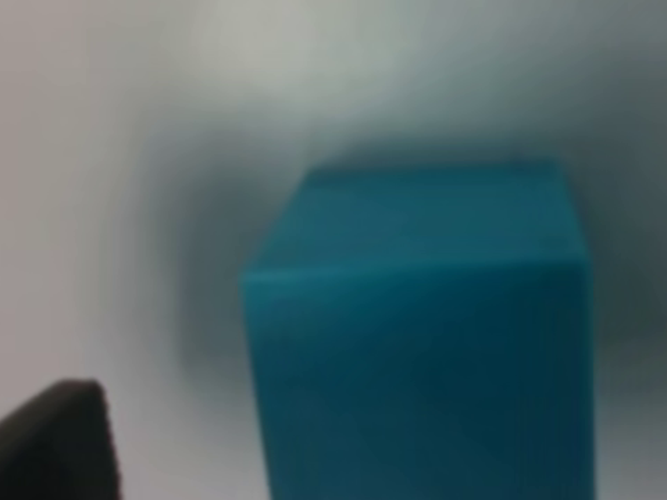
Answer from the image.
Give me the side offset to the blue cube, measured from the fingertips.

left: 2 mm

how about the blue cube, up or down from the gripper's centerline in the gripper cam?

up

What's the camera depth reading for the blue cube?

102 mm

